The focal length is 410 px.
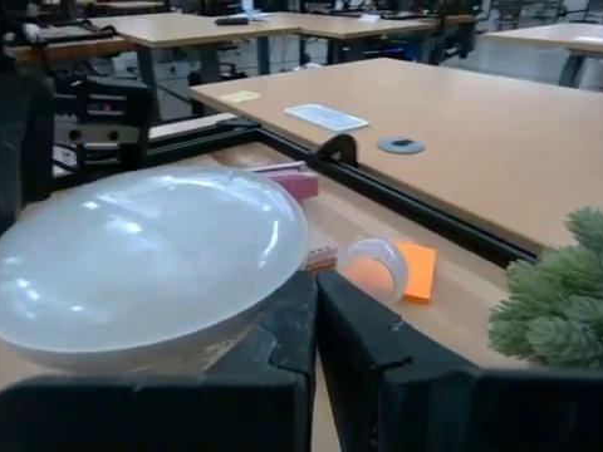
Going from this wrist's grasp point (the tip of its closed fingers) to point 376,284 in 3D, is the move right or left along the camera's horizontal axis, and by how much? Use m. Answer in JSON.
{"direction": "right", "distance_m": 0.053}

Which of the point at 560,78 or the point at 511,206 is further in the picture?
the point at 560,78

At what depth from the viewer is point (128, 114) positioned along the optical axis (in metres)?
0.219

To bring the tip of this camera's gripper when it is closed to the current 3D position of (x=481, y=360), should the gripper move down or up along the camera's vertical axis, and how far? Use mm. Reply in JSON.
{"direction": "down", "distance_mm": 76}

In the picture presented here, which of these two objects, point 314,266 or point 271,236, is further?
point 314,266

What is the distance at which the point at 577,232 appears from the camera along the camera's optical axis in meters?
0.208

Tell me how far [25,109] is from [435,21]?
3.092 metres

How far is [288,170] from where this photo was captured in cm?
48.7

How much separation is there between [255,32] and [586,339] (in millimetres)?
2096

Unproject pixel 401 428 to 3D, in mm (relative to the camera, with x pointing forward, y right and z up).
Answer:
(56, 14, -28)

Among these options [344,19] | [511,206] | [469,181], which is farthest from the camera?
[344,19]

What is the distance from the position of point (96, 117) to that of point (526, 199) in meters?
0.491

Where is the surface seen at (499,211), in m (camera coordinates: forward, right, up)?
(0.485, 0.228, 0.017)

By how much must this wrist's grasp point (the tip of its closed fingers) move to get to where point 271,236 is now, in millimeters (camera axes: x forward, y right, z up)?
(32, -14, 14)

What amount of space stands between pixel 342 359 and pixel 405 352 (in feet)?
0.069

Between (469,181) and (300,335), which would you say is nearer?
(300,335)

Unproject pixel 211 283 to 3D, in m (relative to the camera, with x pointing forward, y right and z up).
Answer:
(0.125, -0.028, -0.018)

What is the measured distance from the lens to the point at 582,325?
179 mm

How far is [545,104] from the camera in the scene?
0.896 metres

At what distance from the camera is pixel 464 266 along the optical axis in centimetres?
38.6

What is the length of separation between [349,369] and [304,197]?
395mm

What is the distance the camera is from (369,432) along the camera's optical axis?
2.76 inches

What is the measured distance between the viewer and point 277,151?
0.633 m

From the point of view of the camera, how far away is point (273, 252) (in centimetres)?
13.5

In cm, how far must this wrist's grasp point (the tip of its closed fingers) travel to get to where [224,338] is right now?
2.9

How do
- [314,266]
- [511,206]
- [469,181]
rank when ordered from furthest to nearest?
[469,181], [511,206], [314,266]

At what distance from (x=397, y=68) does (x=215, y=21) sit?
1355 millimetres
